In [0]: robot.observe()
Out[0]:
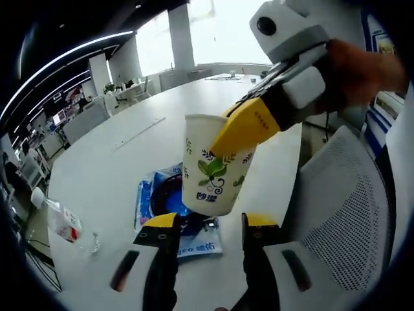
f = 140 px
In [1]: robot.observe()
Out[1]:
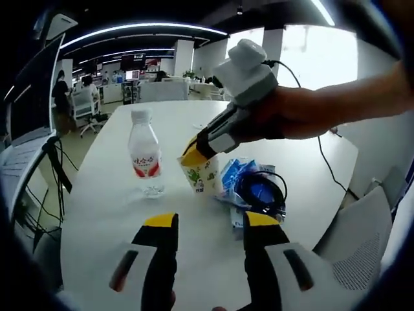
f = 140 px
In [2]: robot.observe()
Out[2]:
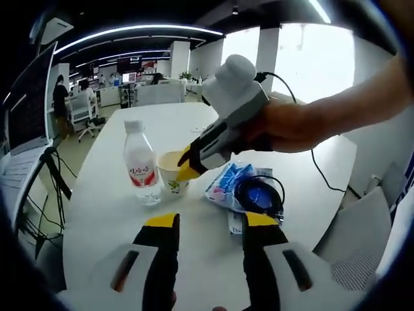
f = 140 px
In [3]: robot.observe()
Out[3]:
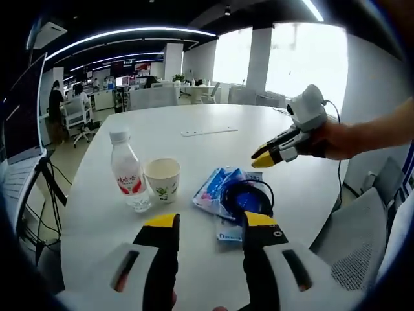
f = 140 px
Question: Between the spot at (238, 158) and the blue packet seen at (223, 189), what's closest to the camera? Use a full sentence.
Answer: Between the spot at (238, 158) and the blue packet seen at (223, 189), the lens is nearest to the blue packet seen at (223, 189).

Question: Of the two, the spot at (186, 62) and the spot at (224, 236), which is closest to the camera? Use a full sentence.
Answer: Between the spot at (224, 236) and the spot at (186, 62), the nearer to the camera turns out to be the spot at (224, 236).

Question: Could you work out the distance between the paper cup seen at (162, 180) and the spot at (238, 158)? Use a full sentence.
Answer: The actual distance between the paper cup seen at (162, 180) and the spot at (238, 158) is close to 29 centimeters.

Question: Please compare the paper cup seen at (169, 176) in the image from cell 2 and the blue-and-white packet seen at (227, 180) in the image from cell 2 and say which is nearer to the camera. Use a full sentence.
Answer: The paper cup seen at (169, 176) in the image from cell 2 and the blue-and-white packet seen at (227, 180) in the image from cell 2 differ in depth, and the closer of them is the paper cup.

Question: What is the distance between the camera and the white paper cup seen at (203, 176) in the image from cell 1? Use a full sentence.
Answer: The white paper cup seen at (203, 176) in the image from cell 1 has a depth from the camera of 22 centimeters.

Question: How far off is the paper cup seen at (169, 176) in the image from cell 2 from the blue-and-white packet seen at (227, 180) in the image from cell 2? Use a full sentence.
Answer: The actual distance between the blue-and-white packet seen at (227, 180) in the image from cell 2 and the paper cup seen at (169, 176) in the image from cell 2 is close to 13 centimeters.

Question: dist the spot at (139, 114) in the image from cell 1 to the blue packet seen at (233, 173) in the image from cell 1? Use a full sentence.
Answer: The real-world distance between the spot at (139, 114) in the image from cell 1 and the blue packet seen at (233, 173) in the image from cell 1 is approximately 23 centimeters.

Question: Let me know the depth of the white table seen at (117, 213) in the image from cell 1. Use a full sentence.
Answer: As far as I can tell, the white table seen at (117, 213) in the image from cell 1 is 20 centimeters from the camera.

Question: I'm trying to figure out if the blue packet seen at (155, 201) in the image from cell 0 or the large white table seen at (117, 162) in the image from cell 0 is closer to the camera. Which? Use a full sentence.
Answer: Between the blue packet seen at (155, 201) in the image from cell 0 and the large white table seen at (117, 162) in the image from cell 0, the lens is nearest to the blue packet.

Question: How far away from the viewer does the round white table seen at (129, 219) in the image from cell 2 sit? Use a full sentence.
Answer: Seen from the camera, the round white table seen at (129, 219) in the image from cell 2 lies at a depth of 21 centimeters.

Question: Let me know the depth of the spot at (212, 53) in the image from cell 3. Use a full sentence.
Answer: The camera sees the spot at (212, 53) in the image from cell 3 at a depth of 393 centimeters.

